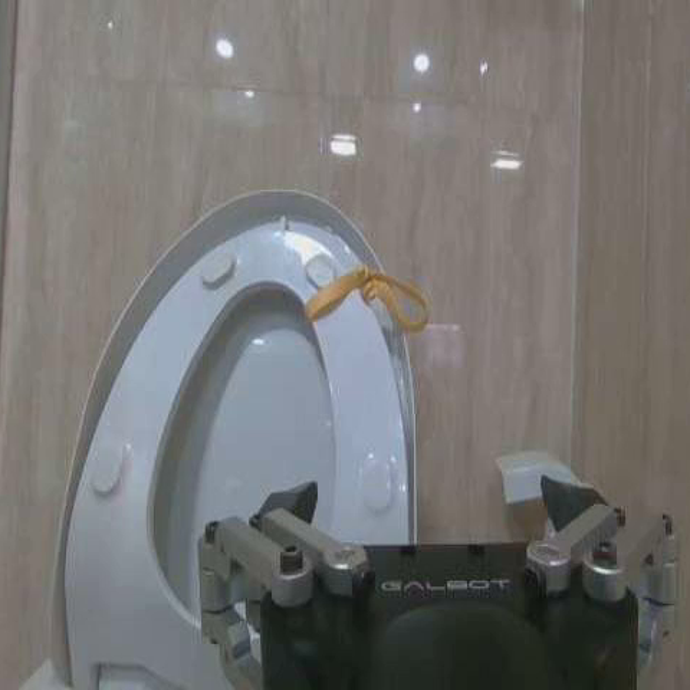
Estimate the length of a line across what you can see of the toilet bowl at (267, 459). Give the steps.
Real size ≈ 37.7 cm
Opposite edges: (82, 423), (412, 488)
Size in pixels = √((412 − 82)² + (488 − 423)²) = 336 px
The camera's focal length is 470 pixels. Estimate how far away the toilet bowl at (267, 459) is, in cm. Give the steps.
Depth = focal length × real size / size in pixels = 470 × 37.7 / 336 = 52.7 cm
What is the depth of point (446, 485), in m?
0.661
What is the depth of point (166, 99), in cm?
74.2
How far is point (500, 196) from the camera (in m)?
0.704
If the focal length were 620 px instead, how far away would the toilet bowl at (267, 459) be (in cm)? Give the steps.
Depth = focal length × real size / size in pixels = 620 × 37.7 / 336 = 69.6 cm
